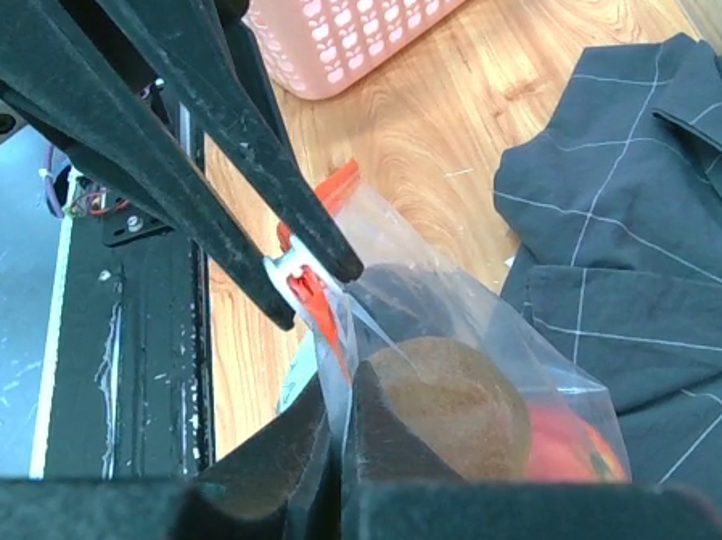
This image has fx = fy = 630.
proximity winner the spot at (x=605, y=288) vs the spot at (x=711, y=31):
the spot at (x=605, y=288)
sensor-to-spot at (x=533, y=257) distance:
402 mm
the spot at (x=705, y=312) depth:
343 mm
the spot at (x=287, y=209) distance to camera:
113 mm
